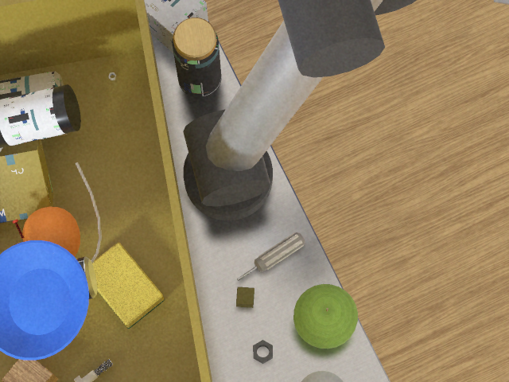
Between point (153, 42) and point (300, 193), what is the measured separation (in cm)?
76.5

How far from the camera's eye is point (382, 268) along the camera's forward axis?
257.9 centimetres

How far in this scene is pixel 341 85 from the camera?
268.1cm

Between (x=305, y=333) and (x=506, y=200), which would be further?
(x=506, y=200)

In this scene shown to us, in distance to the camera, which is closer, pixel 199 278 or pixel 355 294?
pixel 199 278

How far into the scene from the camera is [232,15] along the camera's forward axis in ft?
8.937

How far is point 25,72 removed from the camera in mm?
1908

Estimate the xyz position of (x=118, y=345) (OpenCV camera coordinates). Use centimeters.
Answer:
(-17.9, 20.3, 180.0)

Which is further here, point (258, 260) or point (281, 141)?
point (281, 141)

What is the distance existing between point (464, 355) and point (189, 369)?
0.881 meters

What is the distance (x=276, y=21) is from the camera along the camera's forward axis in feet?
8.922

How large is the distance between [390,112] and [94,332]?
1.039 m

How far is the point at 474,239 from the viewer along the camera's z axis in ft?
8.508

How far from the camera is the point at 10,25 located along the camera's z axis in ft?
5.774

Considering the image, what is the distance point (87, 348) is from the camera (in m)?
1.800

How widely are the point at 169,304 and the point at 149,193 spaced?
155 mm

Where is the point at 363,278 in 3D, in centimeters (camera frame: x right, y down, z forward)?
(20.5, 16.5, 257.4)
